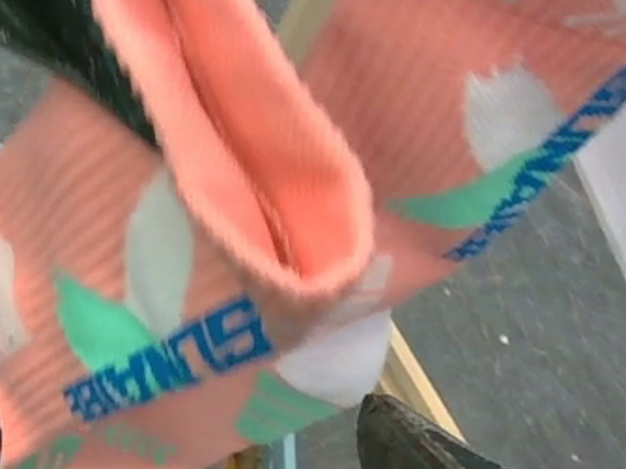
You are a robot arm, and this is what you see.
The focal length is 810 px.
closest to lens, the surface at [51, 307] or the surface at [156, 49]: The surface at [156, 49]
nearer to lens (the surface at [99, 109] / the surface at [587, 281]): The surface at [99, 109]
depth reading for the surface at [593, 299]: 70.5 centimetres
